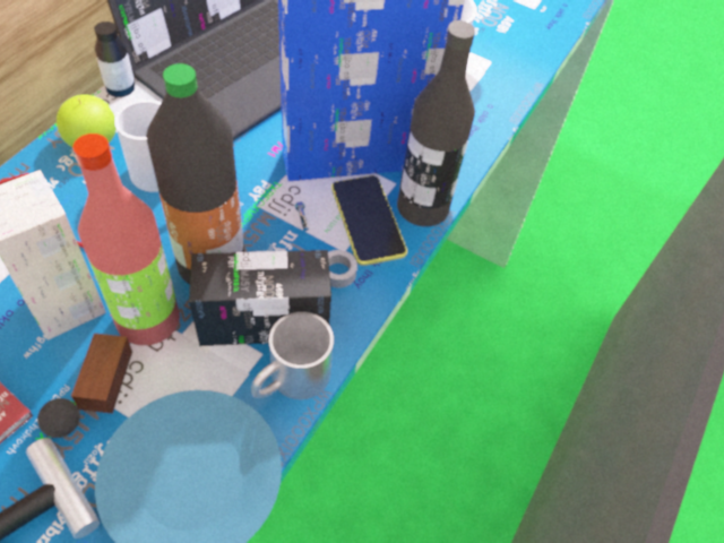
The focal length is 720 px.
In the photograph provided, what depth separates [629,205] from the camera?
2.302m

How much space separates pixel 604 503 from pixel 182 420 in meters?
0.536

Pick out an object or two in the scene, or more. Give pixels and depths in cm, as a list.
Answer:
- bottle [113, 60]: 105.8 cm
- mug [298, 348]: 88.6 cm
- block [102, 373]: 81.5 cm

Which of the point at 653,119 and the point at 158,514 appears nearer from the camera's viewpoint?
the point at 158,514

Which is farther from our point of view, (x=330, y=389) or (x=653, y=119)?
(x=653, y=119)

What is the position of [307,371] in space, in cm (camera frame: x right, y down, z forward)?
(-6.0, 11.0, 79.5)

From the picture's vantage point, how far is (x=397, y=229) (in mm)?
998

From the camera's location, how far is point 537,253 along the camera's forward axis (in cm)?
216.3

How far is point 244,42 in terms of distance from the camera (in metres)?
1.192

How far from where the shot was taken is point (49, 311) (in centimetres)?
83.7

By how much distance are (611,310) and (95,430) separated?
5.286 ft

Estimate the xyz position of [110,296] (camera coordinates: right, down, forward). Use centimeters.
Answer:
(-27.5, 2.8, 79.7)

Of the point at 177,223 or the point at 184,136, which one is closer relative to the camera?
the point at 184,136

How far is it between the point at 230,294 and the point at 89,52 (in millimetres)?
634

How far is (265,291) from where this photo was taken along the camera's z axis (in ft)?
2.666

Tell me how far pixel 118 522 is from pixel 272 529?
3.191 ft

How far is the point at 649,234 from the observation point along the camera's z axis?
2238 mm

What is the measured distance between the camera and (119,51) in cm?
105.5
